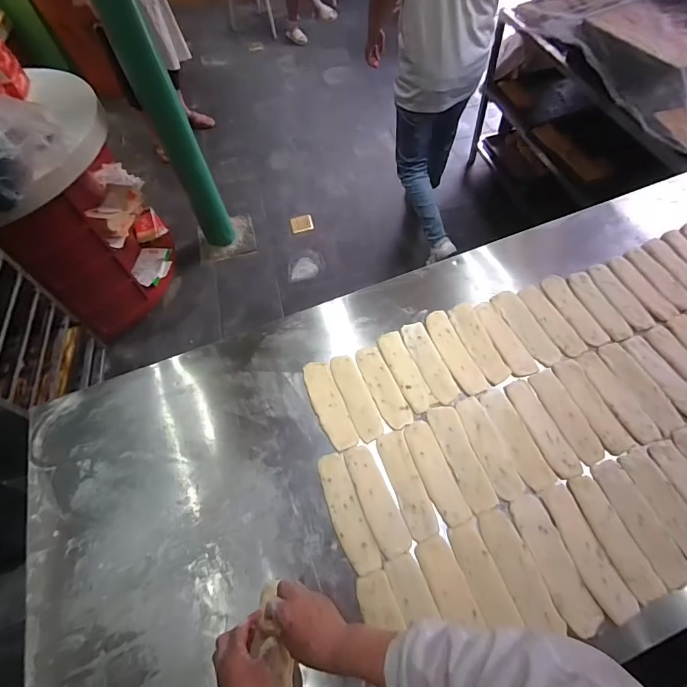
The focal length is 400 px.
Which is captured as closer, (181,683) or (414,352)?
(181,683)

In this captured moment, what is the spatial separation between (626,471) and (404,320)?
508mm

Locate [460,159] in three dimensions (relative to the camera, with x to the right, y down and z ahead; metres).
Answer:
(0.718, -1.125, 2.459)

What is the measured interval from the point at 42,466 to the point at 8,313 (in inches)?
28.50

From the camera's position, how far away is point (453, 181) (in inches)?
88.17

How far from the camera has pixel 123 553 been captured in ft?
2.33

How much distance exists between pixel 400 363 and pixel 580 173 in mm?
1410

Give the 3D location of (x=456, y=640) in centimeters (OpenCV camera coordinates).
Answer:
(11.7, 30.9, 41.9)

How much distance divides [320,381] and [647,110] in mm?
1380

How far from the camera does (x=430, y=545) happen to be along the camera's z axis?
0.68 m

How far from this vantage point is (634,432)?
76.6 centimetres

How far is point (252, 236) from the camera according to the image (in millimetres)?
2271

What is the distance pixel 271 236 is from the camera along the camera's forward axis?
2272 mm

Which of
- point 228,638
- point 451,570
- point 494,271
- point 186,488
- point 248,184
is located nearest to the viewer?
point 228,638

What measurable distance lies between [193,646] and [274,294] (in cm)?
155.5

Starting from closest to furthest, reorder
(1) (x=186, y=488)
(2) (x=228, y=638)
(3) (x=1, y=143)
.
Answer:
(2) (x=228, y=638), (1) (x=186, y=488), (3) (x=1, y=143)

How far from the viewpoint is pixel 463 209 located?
2.33 meters

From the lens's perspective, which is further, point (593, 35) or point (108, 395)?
point (593, 35)

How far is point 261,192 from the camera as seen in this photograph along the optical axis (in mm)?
2348

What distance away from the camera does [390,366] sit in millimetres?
863

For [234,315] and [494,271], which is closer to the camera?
[494,271]

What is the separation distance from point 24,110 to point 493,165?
223.3 cm

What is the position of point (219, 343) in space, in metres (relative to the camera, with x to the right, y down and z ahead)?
(-0.285, -0.001, 0.924)
